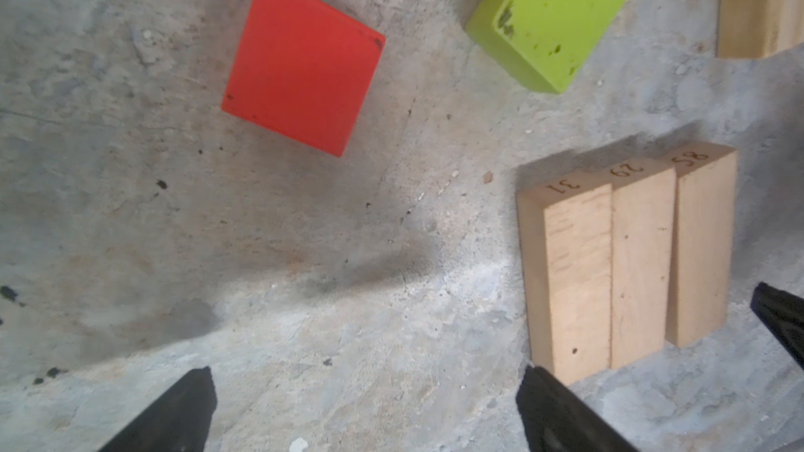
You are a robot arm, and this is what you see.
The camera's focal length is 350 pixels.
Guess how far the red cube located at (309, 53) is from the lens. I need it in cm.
7.9 centimetres

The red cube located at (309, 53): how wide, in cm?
3.0 centimetres

